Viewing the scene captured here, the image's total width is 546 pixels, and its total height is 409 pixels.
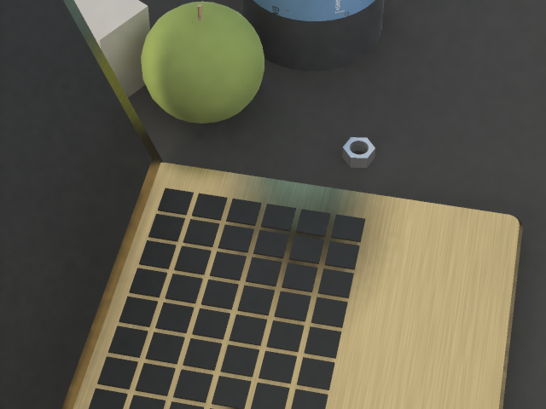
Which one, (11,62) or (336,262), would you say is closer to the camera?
(11,62)

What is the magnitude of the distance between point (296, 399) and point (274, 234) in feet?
0.34

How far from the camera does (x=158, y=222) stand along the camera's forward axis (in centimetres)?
72.3

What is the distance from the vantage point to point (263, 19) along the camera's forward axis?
0.80m

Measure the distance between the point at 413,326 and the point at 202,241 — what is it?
0.397 ft

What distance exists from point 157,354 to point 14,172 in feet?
0.39

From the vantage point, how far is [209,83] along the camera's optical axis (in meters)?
0.75

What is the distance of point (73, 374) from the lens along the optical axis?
0.65 m

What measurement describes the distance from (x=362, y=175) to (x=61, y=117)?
0.19 metres

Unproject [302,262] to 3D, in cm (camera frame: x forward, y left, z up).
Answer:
(70.6, -1.5, -3.1)

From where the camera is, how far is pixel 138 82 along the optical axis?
0.81 meters

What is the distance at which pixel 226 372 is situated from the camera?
2.169 ft

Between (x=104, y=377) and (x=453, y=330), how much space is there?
175mm

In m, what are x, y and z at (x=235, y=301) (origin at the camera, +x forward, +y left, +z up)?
(0.690, 0.019, -0.049)

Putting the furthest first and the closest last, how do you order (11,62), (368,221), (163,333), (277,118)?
(277,118)
(368,221)
(163,333)
(11,62)

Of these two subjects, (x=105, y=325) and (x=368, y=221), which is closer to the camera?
(x=105, y=325)

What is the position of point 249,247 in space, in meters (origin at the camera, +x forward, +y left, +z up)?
(0.713, 0.012, -0.023)

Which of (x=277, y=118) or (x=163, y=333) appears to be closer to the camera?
(x=163, y=333)

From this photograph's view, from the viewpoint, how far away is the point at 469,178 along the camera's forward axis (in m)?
0.76

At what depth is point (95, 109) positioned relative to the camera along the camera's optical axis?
27.15 inches

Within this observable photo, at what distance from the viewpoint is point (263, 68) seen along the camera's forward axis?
0.77 metres

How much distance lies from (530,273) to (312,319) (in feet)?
0.41

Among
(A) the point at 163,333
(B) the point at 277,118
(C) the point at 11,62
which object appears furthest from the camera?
(B) the point at 277,118
